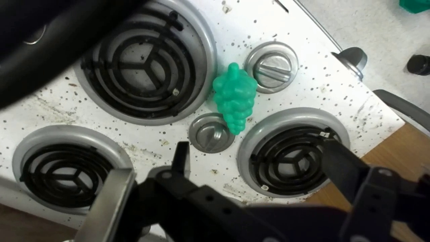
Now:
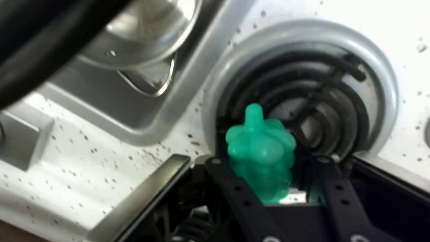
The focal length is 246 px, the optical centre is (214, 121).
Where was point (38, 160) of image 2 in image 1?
out of view
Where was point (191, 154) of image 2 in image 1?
[71, 95]
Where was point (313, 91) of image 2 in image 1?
[154, 39]
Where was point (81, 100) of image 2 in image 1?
out of view
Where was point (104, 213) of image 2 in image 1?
[1, 155]
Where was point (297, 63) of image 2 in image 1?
[139, 16]
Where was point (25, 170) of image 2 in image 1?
out of view
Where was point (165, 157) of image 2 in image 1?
[50, 99]
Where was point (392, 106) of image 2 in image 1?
[210, 52]
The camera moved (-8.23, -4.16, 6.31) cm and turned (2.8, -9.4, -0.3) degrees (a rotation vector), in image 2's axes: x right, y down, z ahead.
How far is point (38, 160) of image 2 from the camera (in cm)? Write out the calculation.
In image 1: out of view, so can't triangulate
Depth ≈ 22.9 cm
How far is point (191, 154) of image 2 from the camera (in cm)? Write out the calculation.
In image 1: (71, 95)
Lens distortion: small
Corrected for the turn = (71, 95) rotated by (-2.8, 9.4, 0.3) degrees = (121, 108)
Shift in x = 121 − 191 = -70 px
Pixels from centre = 121 − 214 = -93 px
Depth = (focal length × move right − pixels from centre × move ahead) / shift = (246 × (-8.23) − (-93) × 6.31) / (-70) = (-2024.58 − (-586.83)) / (-70) = -1437.75 / (-70) = 20.5 cm
